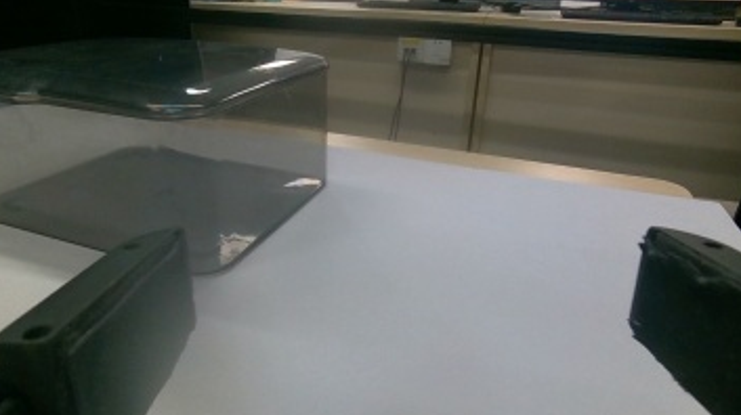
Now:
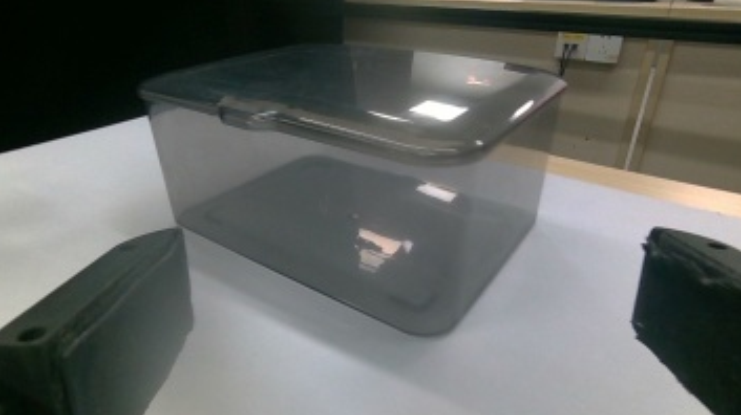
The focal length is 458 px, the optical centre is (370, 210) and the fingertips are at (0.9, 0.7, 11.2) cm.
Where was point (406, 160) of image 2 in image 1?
[155, 117]
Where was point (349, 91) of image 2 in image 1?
[123, 68]
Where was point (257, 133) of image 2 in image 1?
[27, 108]
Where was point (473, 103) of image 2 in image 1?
[226, 74]
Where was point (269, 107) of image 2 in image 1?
[33, 83]
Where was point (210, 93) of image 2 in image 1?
out of view
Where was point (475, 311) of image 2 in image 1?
[255, 253]
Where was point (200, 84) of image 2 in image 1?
out of view
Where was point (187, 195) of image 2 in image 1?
out of view
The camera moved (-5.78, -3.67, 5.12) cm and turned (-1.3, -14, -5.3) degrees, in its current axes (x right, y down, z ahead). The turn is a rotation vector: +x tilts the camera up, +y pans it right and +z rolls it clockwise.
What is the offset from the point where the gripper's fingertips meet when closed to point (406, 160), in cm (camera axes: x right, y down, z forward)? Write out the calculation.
Same point in image 1: (155, 117)
Lens distortion: small
With the camera's turn undone = (155, 117) rotated by (1.3, 14, 5.3) degrees = (288, 100)
Shift in x = 288 - 406 = -118 px
Pixels from centre = 288 - 370 = -82 px
Depth = (focal length * move right - pixels from centre * move ahead) / shift = (458 * (-5.78) - (-82) * 5.12) / (-118) = (-2647.24 - (-419.84)) / (-118) = -2227.4 / (-118) = 18.9 cm
Right of the camera = (x - centre x) * depth / focal length = (406 - 370) * 18.9 / 458 = 1.5 cm
Down from the camera = (y - centre y) * depth / focal length = (160 - 210) * 18.9 / 458 = -2.1 cm
From the fingertips = (right, down, depth) - fingertips = (1.5, -2.1, 18.9) - (0.9, 0.7, 11.2) = (0.6, -2.8, 7.7) cm
Would closing now pinch that exact spot? no
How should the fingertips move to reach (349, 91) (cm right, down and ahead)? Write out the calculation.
Same point in image 1: (123, 68)
Lens distortion: small
With the camera's turn undone = (123, 68) rotated by (1.3, 14, 5.3) degrees = (265, 54)
Shift in x = 265 - 349 = -84 px
Pixels from centre = 265 - 370 = -105 px
Depth = (focal length * move right - pixels from centre * move ahead) / shift = (458 * (-5.78) - (-105) * 5.12) / (-84) = (-2647.24 - (-537.6)) / (-84) = -2109.64 / (-84) = 25.1 cm
Right of the camera = (x - centre x) * depth / focal length = (349 - 370) * 25.1 / 458 = -1.2 cm
Down from the camera = (y - centre y) * depth / focal length = (91 - 210) * 25.1 / 458 = -6.5 cm
From the fingertips = (right, down, depth) - fingertips = (-1.2, -6.5, 25.1) - (0.9, 0.7, 11.2) = (-2.1, -7.2, 13.9) cm
Would closing now pinch that exact spot? no
